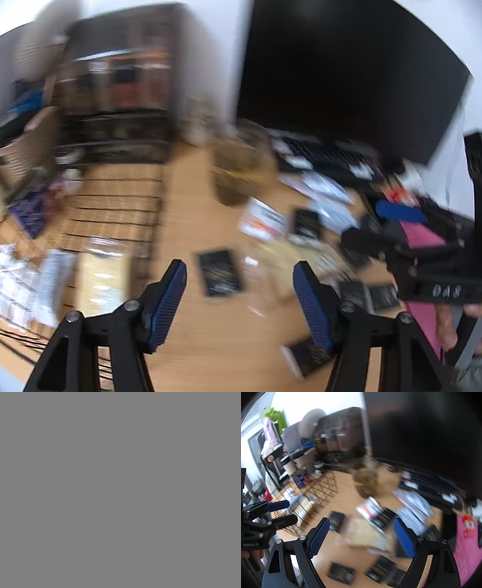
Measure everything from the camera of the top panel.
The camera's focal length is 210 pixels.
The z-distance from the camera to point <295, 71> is 292 mm.
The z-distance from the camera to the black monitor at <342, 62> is 273 mm.
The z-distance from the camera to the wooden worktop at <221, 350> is 190 mm.
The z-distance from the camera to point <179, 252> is 277 mm.
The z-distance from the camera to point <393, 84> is 284 mm.
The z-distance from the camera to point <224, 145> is 266 mm.
